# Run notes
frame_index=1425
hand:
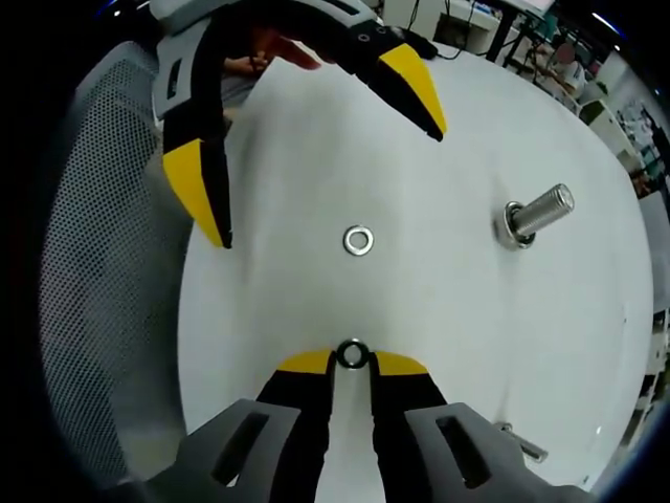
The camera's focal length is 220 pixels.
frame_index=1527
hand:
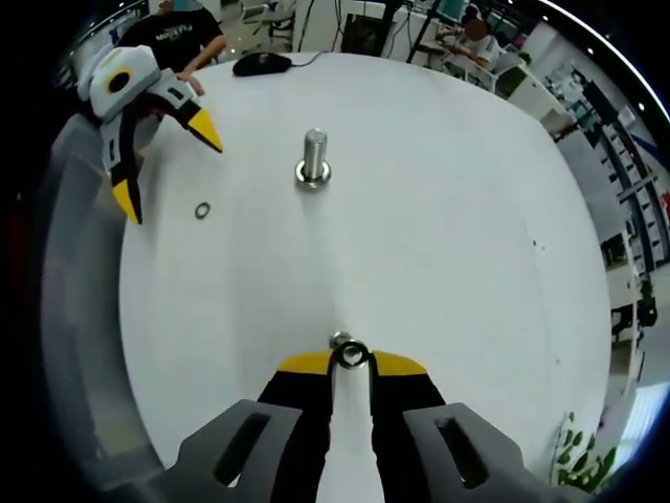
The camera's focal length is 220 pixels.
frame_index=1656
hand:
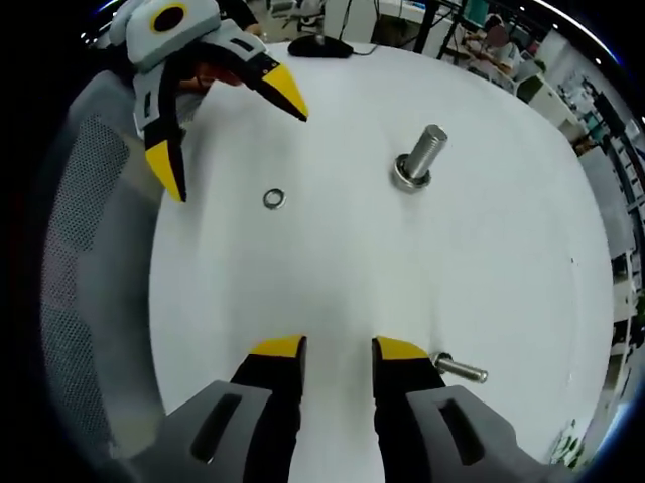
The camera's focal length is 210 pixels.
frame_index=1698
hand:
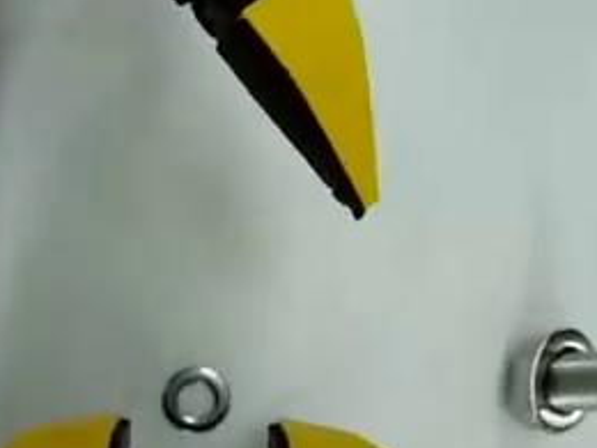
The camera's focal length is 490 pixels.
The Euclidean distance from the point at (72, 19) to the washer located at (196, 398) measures 13.7cm.
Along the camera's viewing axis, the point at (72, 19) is 15.2cm out.
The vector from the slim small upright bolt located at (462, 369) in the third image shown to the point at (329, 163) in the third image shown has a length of 19.7cm.
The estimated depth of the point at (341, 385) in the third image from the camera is 13.4cm.
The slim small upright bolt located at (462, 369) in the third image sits 10.3cm from the camera.
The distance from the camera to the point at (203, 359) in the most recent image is 13.3cm.
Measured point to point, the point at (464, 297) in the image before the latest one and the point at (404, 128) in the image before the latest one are 19.0cm apart.
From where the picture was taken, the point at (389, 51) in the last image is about 18.0cm away.
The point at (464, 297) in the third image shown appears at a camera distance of 15.8cm.
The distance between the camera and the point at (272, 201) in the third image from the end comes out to 21.1cm.
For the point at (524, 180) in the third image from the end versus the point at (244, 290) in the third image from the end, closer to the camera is the point at (244, 290) in the third image from the end.
